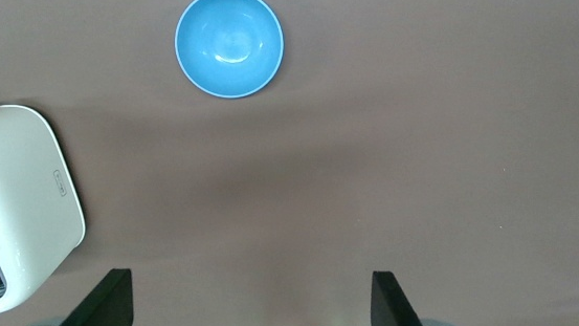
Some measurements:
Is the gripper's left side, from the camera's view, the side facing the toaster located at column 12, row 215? yes
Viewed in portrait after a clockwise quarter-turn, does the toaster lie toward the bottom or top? top
